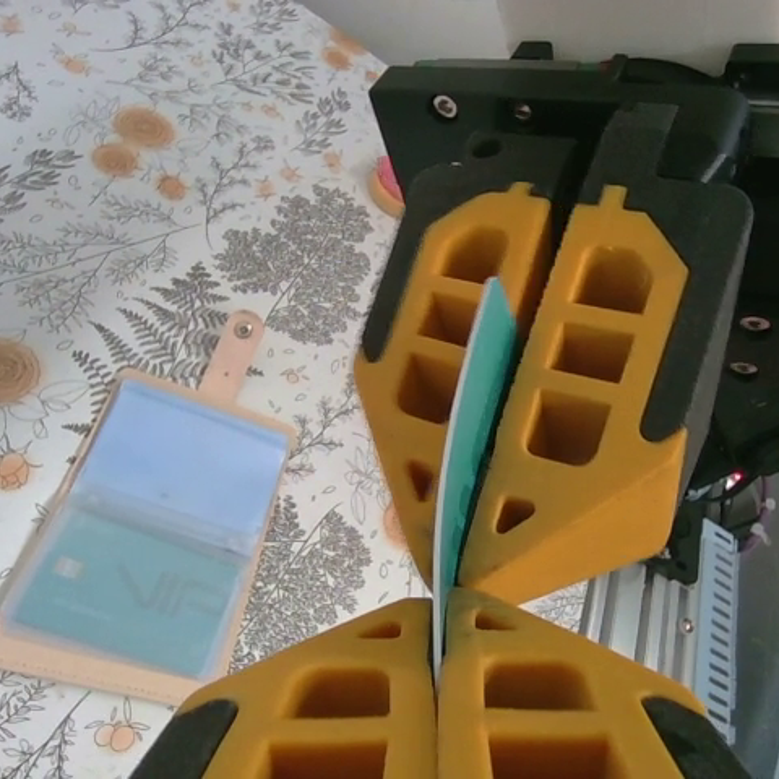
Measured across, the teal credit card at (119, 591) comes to 0.058m.
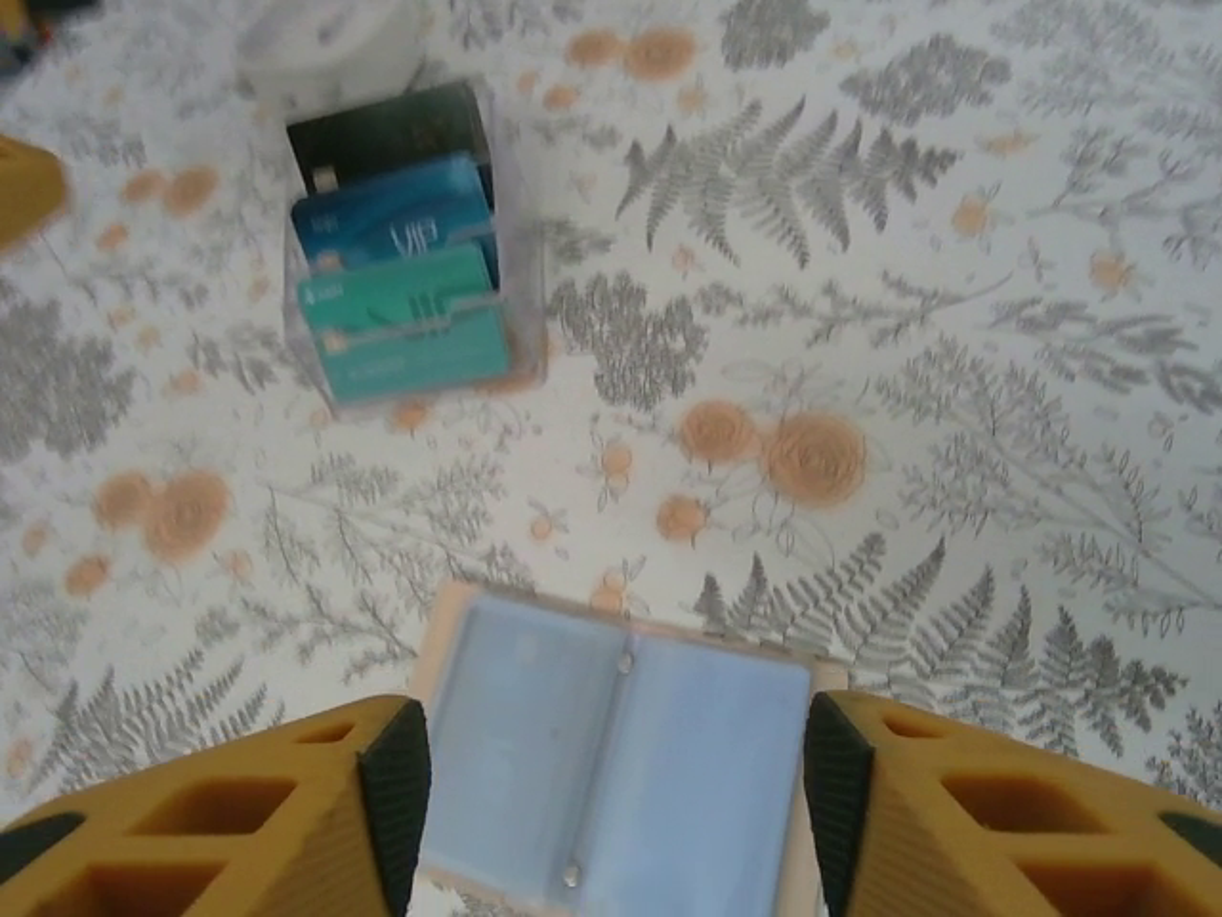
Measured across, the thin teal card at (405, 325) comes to 0.058m.
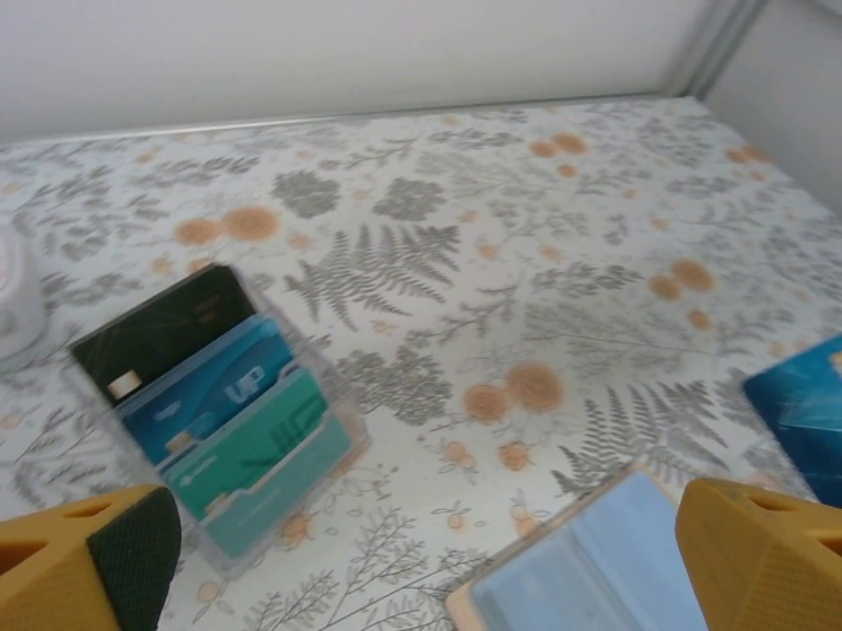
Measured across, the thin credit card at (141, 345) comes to 0.035m.
